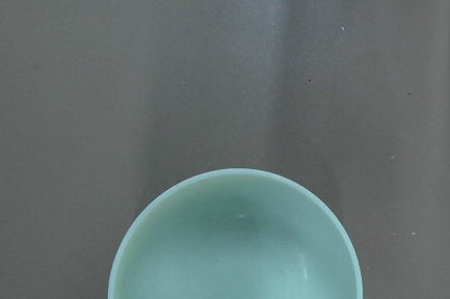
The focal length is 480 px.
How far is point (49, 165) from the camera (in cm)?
31.3
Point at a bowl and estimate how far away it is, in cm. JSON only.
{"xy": [236, 284], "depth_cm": 30.7}
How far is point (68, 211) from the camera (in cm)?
31.0
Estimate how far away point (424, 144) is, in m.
0.331
